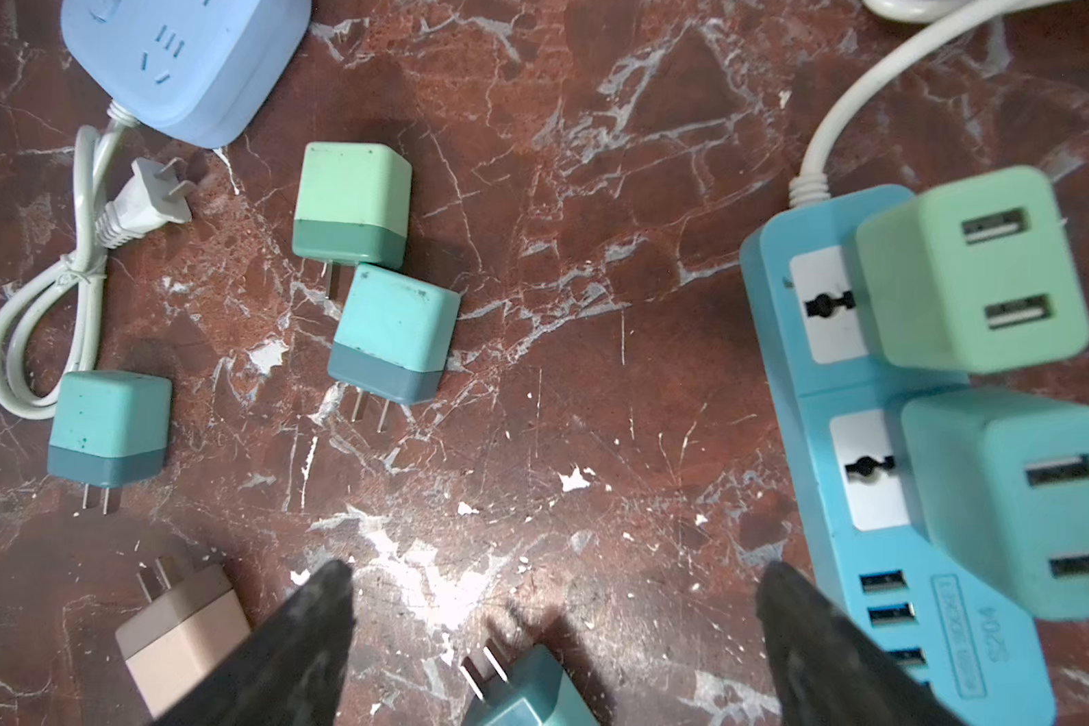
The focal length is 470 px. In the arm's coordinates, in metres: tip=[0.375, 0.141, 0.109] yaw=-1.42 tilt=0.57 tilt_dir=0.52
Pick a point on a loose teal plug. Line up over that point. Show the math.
Loose teal plug: pixel (521, 687)
Spot straight below the gripper: (598, 463)
Error right in the image ~ -0.027 m
Error up in the image ~ -0.073 m
Image right, in the arm's axes = (cos(yaw), sin(yaw)) = (cos(-1.42), sin(-1.42)) = (0.150, -0.989)
Image up, in the arm's axes = (-sin(yaw), cos(yaw)) = (0.989, 0.150)
Move = error right * image right + error up * image up = -0.027 * (0.150, -0.989) + (-0.073) * (0.989, 0.150) = (-0.076, 0.016) m
New position = tip + move = (0.375, 0.141) + (-0.076, 0.016) = (0.299, 0.157) m
Length of the move = sqrt((-0.076)**2 + 0.016**2) = 0.078 m
Lined up before moving (within 0.02 m)? 0.078 >= 0.02, so no
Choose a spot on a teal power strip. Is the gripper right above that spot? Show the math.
Teal power strip: pixel (963, 644)
Spot straight below the gripper: (598, 463)
Error right in the image ~ 0.112 m
Error up in the image ~ -0.039 m
Image right, in the arm's axes = (cos(yaw), sin(yaw)) = (cos(-1.42), sin(-1.42)) = (0.150, -0.989)
Image up, in the arm's axes = (-sin(yaw), cos(yaw)) = (0.989, 0.150)
Move = error right * image right + error up * image up = 0.112 * (0.150, -0.989) + (-0.039) * (0.989, 0.150) = (-0.022, -0.117) m
New position = tip + move = (0.375, 0.141) + (-0.022, -0.117) = (0.353, 0.024) m
Length of the move = sqrt((-0.022)**2 + (-0.117)**2) = 0.119 m
Lined up (within 0.02 m)? 0.119 >= 0.02, so no
